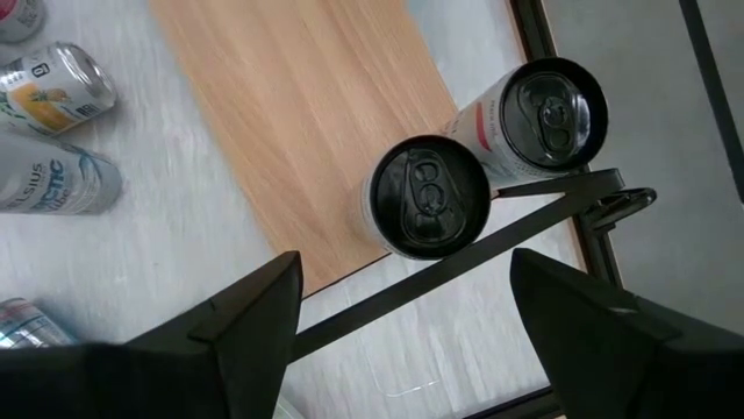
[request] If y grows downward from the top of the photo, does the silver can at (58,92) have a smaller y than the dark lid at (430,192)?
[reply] Yes
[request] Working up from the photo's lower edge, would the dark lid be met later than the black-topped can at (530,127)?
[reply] No
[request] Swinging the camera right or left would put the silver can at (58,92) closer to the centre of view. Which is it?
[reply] Left
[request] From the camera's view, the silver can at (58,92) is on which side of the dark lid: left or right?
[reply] Left
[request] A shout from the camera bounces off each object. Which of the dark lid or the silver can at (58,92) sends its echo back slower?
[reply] The silver can
